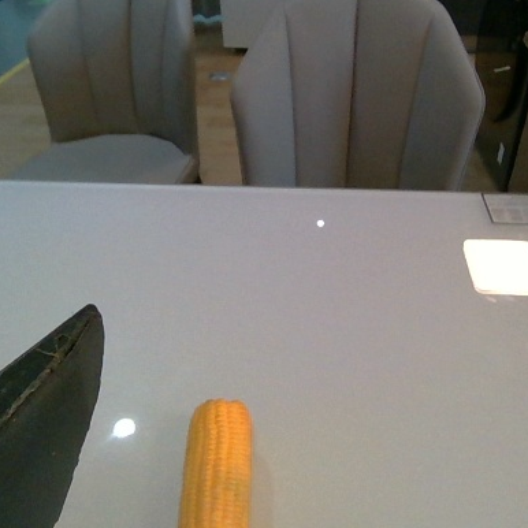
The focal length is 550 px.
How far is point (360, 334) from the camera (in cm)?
58.0
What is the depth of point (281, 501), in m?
0.411
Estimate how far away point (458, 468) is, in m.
0.447
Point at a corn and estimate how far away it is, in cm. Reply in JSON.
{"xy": [216, 486], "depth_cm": 37.1}
